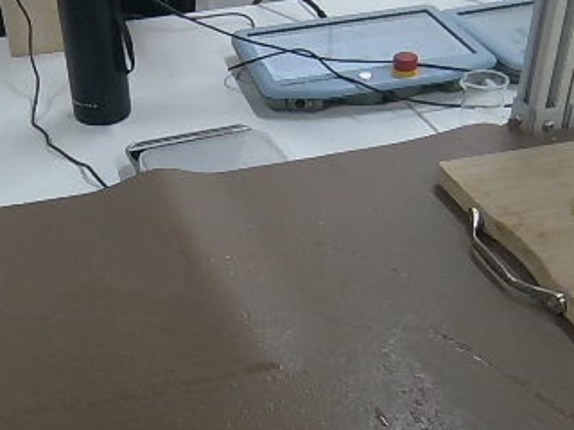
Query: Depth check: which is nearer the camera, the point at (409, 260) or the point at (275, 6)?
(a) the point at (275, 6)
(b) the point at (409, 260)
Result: (b)
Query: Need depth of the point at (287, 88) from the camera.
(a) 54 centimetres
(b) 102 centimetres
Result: (b)
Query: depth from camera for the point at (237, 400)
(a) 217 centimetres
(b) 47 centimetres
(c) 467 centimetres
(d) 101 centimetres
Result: (b)
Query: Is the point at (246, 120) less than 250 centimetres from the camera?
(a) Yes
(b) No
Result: (a)
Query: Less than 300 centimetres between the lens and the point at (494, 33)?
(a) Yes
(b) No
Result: (a)
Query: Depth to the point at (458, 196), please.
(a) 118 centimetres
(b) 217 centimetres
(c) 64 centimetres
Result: (c)
